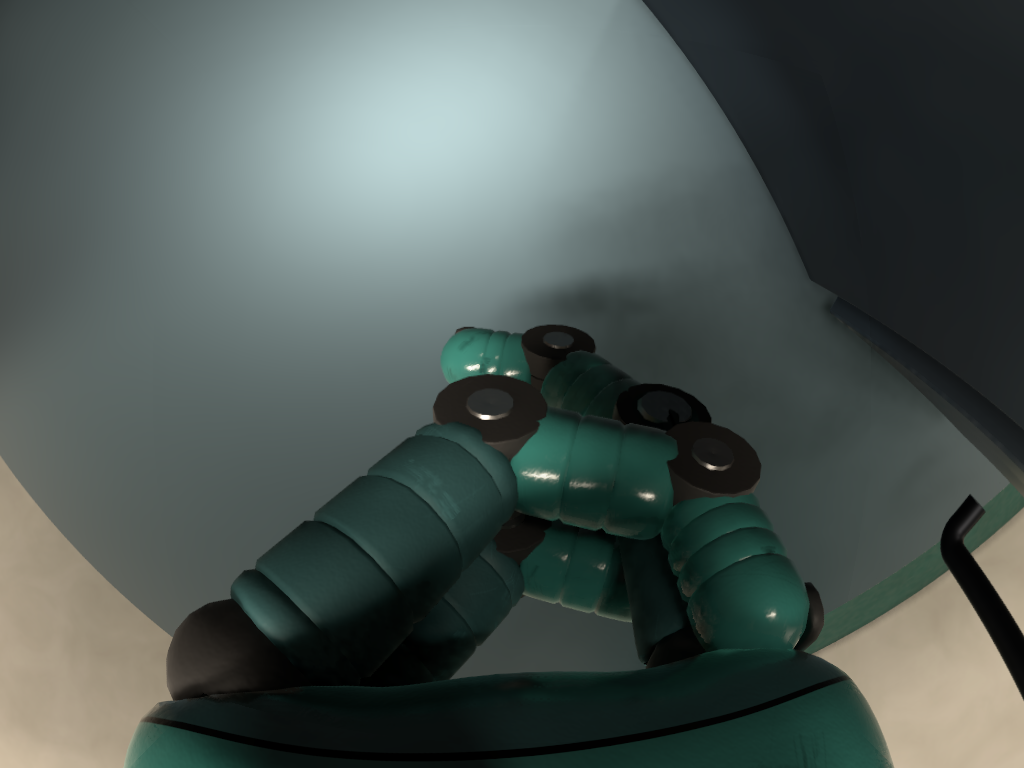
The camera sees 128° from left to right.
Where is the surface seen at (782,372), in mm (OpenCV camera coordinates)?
(139, -6, 208)

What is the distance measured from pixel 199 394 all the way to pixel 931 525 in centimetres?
55.8

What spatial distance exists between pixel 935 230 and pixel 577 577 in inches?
4.61

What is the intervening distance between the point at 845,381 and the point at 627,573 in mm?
219

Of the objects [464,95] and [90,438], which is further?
[90,438]

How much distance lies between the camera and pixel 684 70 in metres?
0.15

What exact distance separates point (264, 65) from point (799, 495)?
379 millimetres

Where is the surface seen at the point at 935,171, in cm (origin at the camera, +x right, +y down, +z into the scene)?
(9.4, -4.7, 6.2)

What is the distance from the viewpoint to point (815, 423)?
22.0 cm

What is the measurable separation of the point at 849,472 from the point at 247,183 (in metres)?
0.38

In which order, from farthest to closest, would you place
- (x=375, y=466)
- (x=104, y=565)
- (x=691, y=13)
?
(x=104, y=565), (x=691, y=13), (x=375, y=466)

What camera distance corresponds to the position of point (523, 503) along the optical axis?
0.07 m

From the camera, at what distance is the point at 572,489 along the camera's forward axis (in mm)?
62

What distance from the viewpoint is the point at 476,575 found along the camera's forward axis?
6.9cm

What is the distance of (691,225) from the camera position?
18.0 cm

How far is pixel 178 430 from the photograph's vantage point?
258 mm

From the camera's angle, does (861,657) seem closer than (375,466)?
No

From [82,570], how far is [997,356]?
3.22 metres

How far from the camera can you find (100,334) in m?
0.23

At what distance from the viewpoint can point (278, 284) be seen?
20.6cm

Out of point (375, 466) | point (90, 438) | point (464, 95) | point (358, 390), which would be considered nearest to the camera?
point (375, 466)

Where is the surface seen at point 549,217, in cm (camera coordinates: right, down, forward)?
(1.6, -7.0, 18.4)

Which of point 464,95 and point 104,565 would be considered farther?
point 104,565
